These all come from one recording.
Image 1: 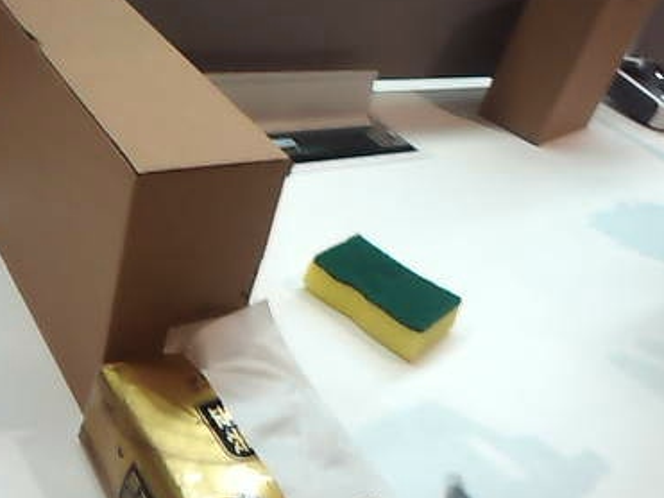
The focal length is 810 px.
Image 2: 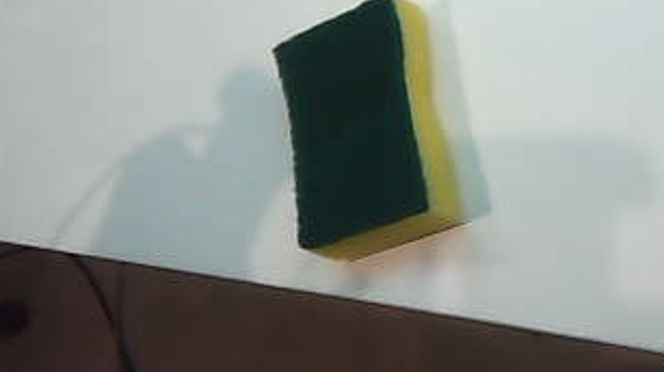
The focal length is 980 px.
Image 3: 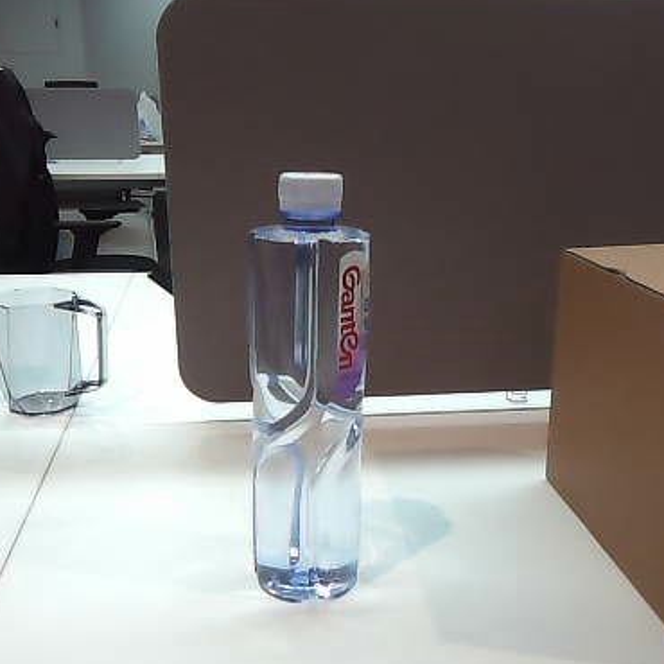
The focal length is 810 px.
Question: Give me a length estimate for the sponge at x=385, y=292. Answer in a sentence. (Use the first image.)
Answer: It's about 11.2 cm long.

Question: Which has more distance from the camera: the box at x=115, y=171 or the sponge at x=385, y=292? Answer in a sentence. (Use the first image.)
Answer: My answer is the sponge.

